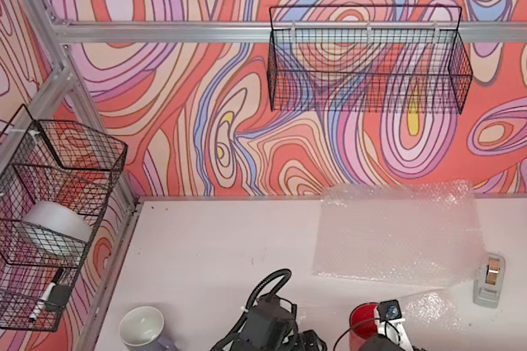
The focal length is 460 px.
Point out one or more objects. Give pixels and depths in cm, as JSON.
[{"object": "flat bubble wrap sheet stack", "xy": [431, 228], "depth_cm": 114.7}, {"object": "lavender ceramic mug", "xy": [147, 342], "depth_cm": 87.3}]
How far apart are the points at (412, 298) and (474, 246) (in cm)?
21.4
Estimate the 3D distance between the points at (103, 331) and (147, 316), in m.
0.153
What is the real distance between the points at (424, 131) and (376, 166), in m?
0.149
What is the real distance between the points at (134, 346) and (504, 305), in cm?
77.2
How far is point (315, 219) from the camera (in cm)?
117.3
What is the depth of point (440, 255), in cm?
108.7
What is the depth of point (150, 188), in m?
1.236
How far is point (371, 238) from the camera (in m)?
1.136
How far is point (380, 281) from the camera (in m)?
1.055
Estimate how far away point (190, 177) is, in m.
1.213
